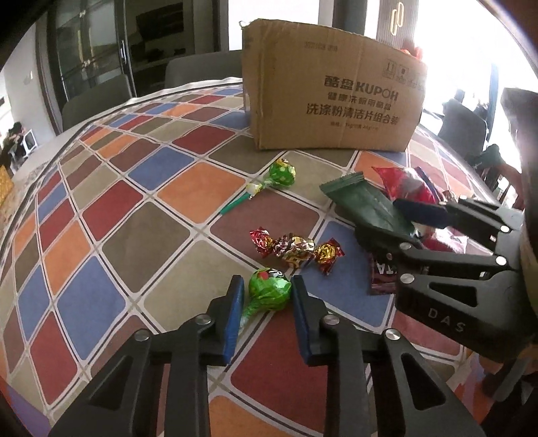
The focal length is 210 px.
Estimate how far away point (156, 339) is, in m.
0.063
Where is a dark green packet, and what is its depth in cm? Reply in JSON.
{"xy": [365, 202], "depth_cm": 15.3}
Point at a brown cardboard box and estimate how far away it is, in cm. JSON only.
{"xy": [318, 85], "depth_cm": 16.6}
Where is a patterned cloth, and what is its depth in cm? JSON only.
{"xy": [120, 241], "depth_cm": 14.6}
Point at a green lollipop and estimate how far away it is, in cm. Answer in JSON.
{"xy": [269, 288], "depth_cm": 10.7}
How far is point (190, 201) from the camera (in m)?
0.176
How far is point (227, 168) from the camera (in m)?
0.206
